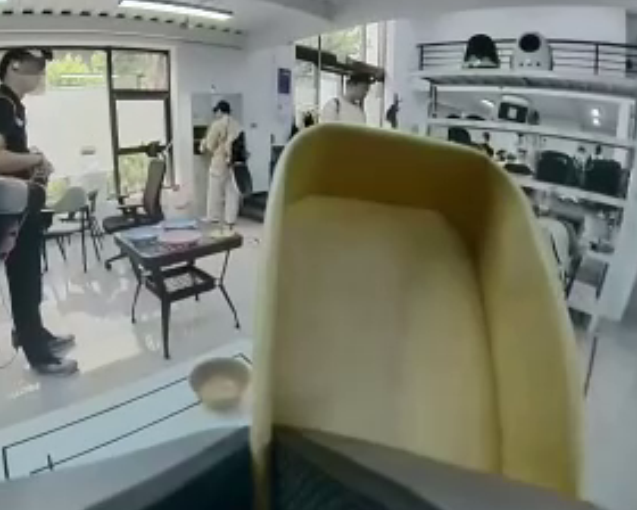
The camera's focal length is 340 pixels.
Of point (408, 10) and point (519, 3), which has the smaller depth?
point (519, 3)
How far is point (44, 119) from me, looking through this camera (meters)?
about 3.50 meters
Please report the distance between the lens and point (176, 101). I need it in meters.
about 4.38 meters
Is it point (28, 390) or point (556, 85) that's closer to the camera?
point (28, 390)
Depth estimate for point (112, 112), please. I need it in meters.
about 4.12 meters
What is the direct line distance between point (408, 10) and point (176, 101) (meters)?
about 3.22 meters
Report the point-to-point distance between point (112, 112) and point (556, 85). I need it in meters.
about 5.16 meters
